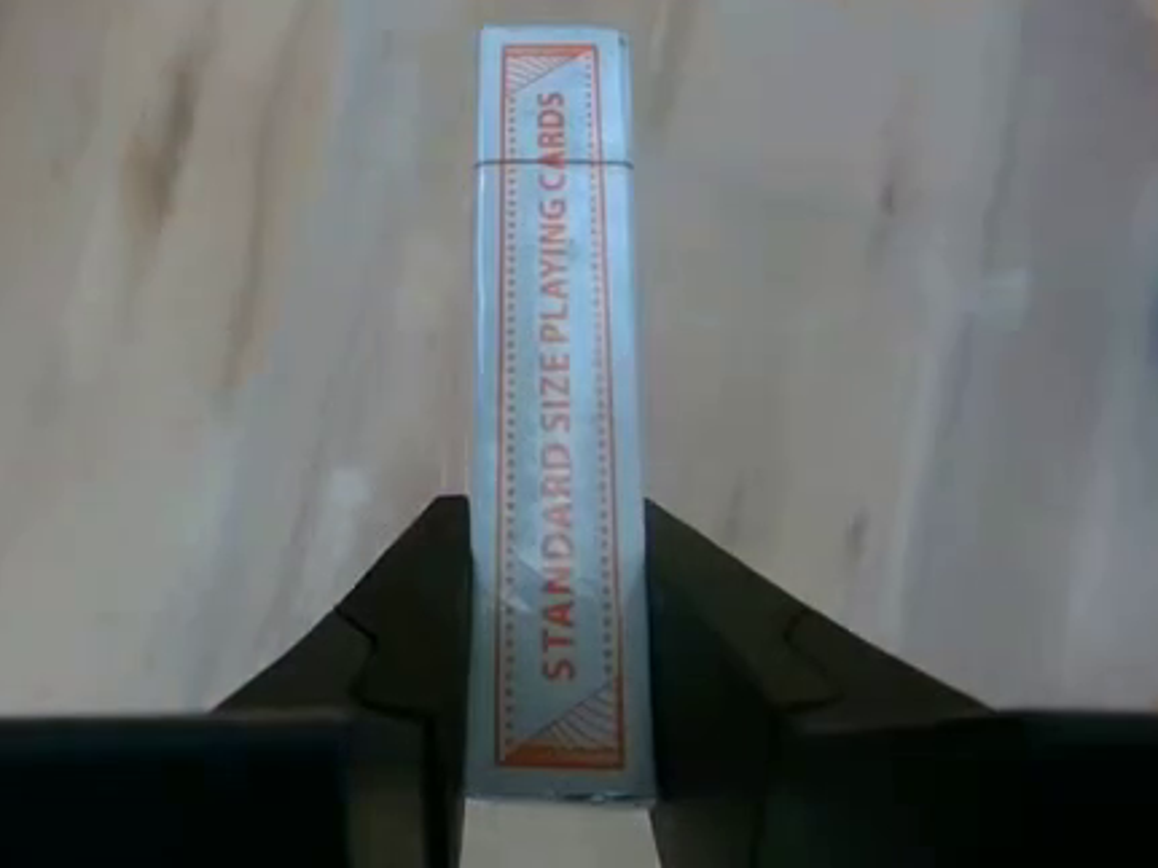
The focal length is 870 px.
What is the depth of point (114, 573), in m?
0.171
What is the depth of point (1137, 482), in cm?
18.9
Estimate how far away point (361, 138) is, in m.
0.191
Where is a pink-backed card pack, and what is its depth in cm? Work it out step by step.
Position in the image: (557, 385)
Edges: (476, 412), (638, 412)
Size in the image = 638 - 476 = 162 px
Real size: about 1.7 cm
Depth = focal length * real size / size in the image = 870 * 1.7 / 162 = 9.1 cm
